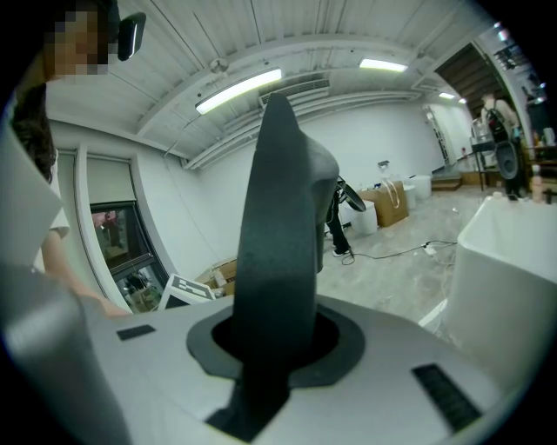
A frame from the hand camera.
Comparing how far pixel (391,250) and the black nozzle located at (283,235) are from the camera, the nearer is the black nozzle located at (283,235).
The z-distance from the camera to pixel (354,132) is 225.0 cm.
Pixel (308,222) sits 6.2 cm from the camera.
